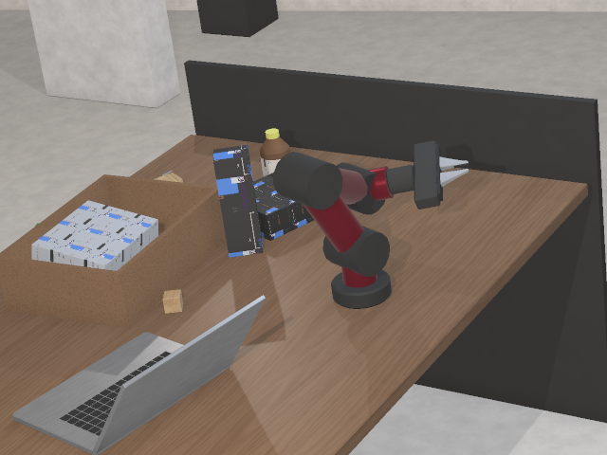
The laptop at (141, 396) closer than the cube at (173, 301)? Yep
Say the depth of the box at (96, 237). (Unit: feet) No need to be exact. Leave out the unit. 11
From the viewpoint of this shot, is point (64, 265) under 4.4 feet away? Nope
depth of point (194, 367)
(Unit: feet) No need to be exact. Leave out the unit. 9
Distance from camera: which is greater, point (142, 349) or point (394, 158)? point (394, 158)
how far is it point (394, 158) to the laptop at (141, 396)
(Unit: feet) No need to be exact. Leave out the unit. 4
What's the camera depth reading for point (150, 278) (feet)? No need to be exact. Leave out the unit. 11
Is point (225, 161) in excess of 20 feet from the lens? Nope
